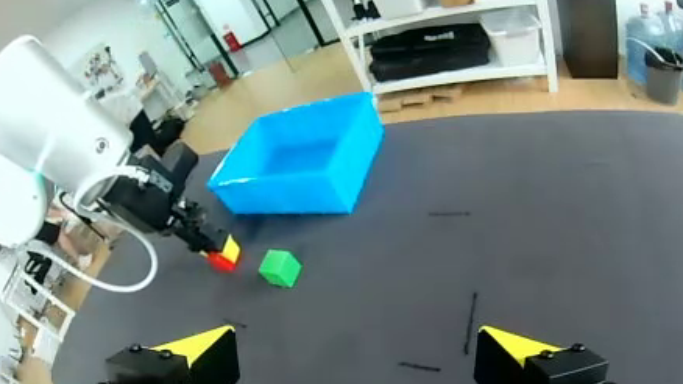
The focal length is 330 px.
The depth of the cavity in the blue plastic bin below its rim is 0.070 m.
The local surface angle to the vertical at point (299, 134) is 5°.
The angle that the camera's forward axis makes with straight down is 52°.
